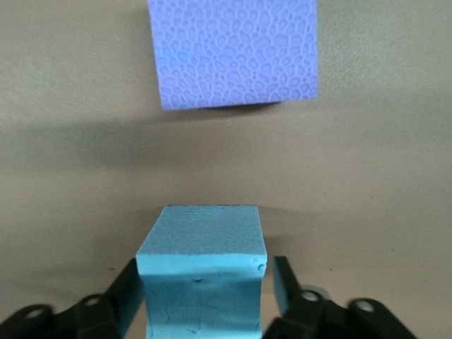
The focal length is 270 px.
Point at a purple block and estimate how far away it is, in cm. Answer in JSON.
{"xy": [234, 53], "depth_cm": 9.9}
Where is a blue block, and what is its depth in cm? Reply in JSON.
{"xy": [201, 271], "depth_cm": 12.1}
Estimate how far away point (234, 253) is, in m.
0.12
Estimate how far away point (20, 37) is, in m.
0.15
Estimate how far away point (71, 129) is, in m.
0.16
